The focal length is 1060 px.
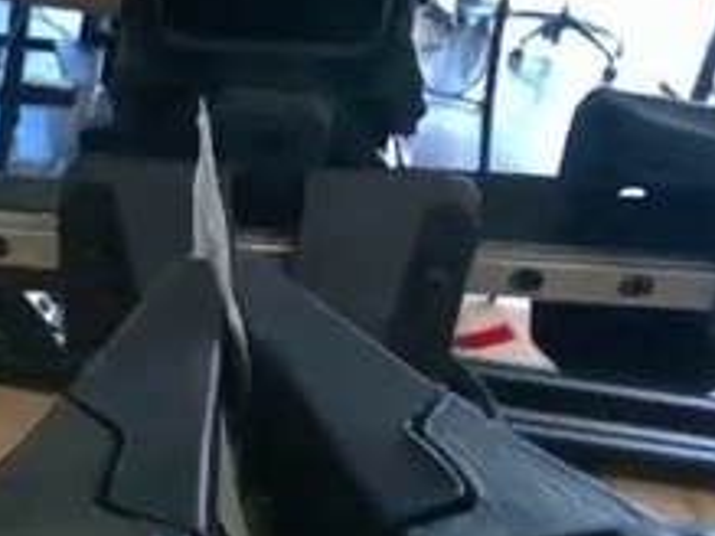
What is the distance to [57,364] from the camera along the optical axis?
561 mm

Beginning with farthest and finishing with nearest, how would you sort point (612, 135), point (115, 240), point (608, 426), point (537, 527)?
point (608, 426), point (612, 135), point (115, 240), point (537, 527)

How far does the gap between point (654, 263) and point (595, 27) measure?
432.9 centimetres

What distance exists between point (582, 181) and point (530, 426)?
0.427 metres

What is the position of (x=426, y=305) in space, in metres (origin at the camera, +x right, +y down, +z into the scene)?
(0.010, 0.006, 0.186)

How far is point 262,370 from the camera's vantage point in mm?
90

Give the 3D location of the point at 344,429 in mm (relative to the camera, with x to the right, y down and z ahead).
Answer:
(-1, 11, 75)

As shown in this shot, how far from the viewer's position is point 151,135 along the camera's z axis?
0.637 ft

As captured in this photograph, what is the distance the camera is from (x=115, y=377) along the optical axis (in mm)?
78

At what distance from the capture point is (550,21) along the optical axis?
14.254 feet

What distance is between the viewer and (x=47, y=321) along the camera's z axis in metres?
0.563

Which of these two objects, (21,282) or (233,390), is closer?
(233,390)

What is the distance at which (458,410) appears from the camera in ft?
0.257

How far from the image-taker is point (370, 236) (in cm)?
18.0

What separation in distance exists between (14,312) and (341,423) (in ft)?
1.706

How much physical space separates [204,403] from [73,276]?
0.115 m

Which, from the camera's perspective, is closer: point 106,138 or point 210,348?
point 210,348
